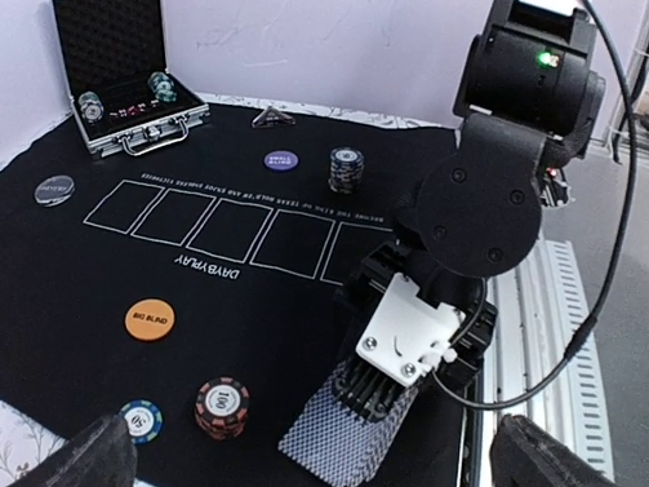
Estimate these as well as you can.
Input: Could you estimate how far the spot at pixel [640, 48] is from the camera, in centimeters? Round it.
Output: 57
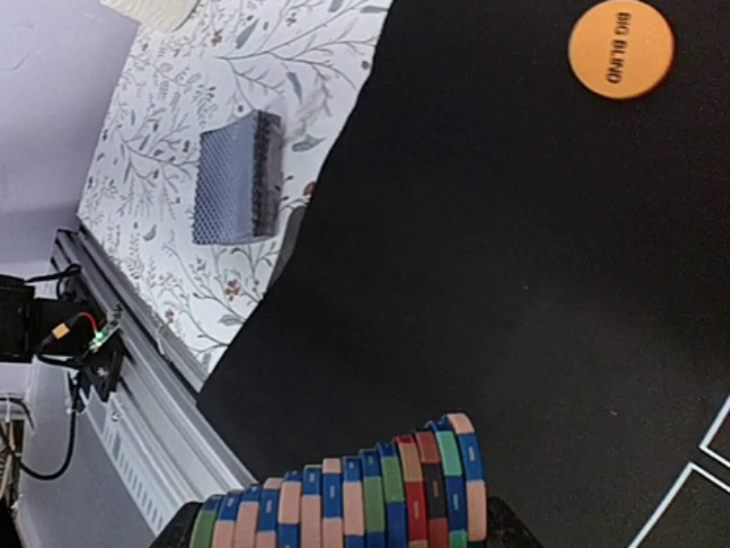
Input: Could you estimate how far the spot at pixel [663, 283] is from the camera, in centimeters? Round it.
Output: 19
